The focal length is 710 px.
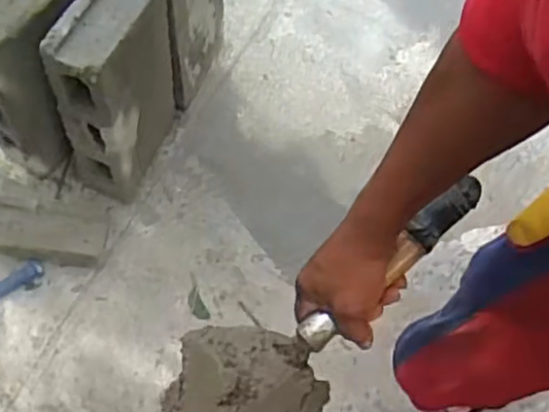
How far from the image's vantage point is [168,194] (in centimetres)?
137.6

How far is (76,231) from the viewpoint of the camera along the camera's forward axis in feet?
4.308

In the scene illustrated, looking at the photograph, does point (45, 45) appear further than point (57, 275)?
No

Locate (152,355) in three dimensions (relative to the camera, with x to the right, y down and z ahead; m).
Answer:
(-0.215, 0.262, 1.253)

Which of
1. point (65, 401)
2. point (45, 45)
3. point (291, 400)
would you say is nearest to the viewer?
point (291, 400)

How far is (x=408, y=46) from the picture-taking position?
1534 mm

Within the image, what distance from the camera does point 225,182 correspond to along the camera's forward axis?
55.01 inches

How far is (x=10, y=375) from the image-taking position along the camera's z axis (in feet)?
4.054

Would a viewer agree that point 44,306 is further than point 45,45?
Yes

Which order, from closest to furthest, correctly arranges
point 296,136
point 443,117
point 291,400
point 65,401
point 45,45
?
point 443,117
point 291,400
point 45,45
point 65,401
point 296,136

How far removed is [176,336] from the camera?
1.269 m

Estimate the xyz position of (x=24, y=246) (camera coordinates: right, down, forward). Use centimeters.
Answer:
(-45.0, 7.2, 127.9)

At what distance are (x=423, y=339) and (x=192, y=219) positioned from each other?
2.239 feet

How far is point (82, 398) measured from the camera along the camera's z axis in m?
1.216

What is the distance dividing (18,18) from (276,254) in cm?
60.6

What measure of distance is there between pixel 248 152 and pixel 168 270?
29.7cm

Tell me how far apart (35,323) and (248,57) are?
2.232ft

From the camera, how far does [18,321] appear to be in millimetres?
1279

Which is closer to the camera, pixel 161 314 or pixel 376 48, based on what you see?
pixel 161 314

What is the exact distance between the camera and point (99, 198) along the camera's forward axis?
1.360 metres

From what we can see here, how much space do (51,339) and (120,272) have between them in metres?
0.169

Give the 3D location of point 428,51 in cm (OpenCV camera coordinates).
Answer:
(33.3, -33.6, 153.4)

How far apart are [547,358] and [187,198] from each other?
83.2 cm
